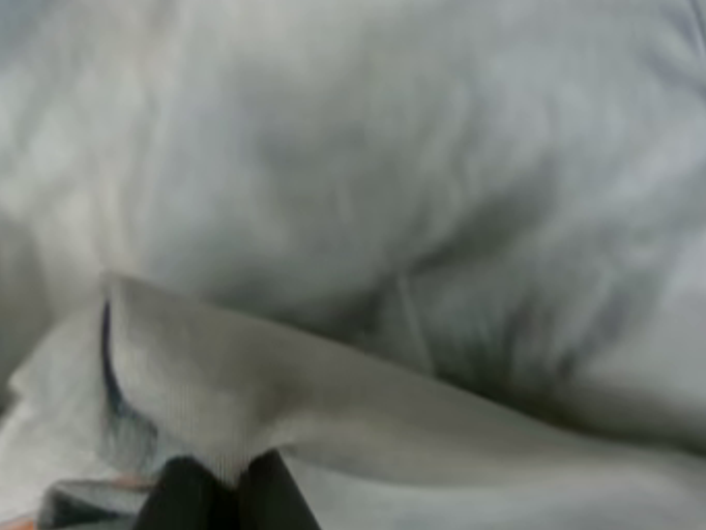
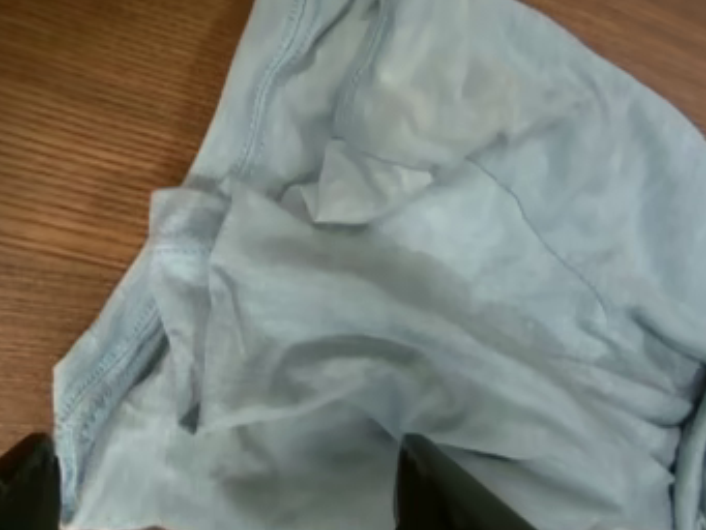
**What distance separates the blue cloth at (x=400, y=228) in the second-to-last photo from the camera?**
19.9 cm

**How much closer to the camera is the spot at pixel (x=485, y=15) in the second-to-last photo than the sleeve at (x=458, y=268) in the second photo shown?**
7.6 cm

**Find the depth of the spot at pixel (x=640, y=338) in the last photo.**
31.5 cm

